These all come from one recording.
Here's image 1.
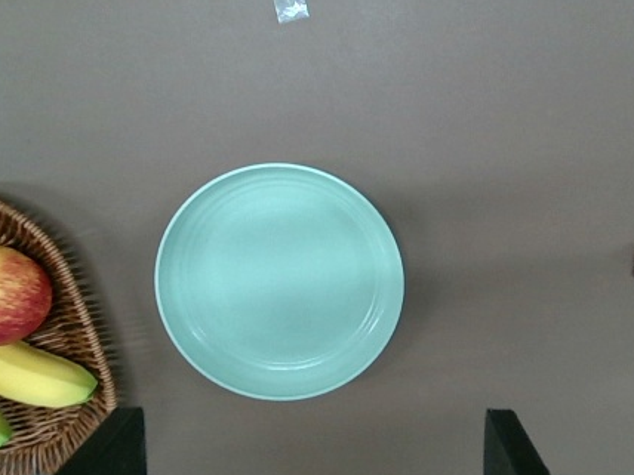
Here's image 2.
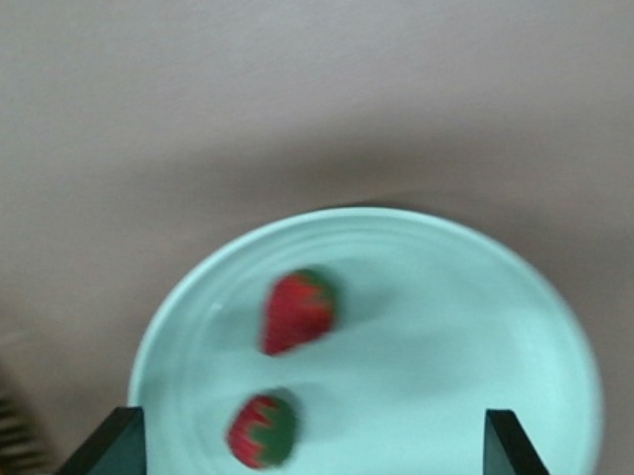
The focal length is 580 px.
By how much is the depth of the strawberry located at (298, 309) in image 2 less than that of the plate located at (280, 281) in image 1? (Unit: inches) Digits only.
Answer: 9.7
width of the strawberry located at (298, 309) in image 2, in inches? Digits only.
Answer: 1.1
